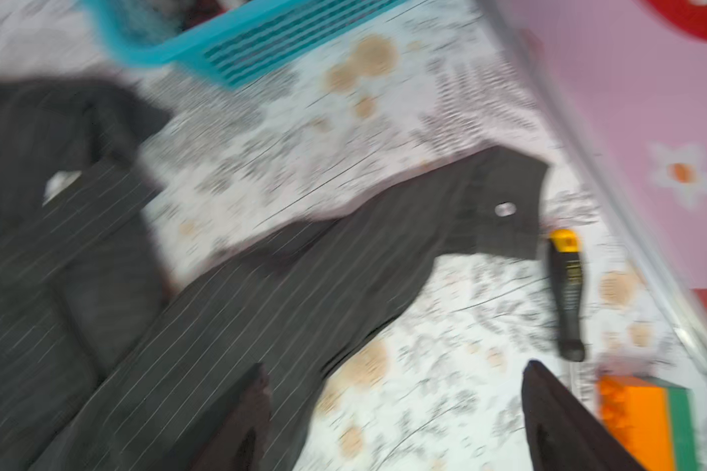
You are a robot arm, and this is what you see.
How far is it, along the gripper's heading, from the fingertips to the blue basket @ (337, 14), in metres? Approx. 0.270 m
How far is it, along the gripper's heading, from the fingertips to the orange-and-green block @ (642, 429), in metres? Approx. 0.078 m
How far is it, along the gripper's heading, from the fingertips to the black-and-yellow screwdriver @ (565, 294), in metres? Approx. 0.142 m
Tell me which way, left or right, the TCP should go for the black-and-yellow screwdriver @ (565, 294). Right
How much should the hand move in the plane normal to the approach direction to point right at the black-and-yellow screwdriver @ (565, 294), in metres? Right 0.138 m; down 0.103 m
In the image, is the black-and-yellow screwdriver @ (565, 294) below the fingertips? No
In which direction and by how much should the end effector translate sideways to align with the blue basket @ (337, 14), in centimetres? Left 4.8 cm
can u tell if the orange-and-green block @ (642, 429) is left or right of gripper Right
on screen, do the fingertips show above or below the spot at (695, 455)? Above
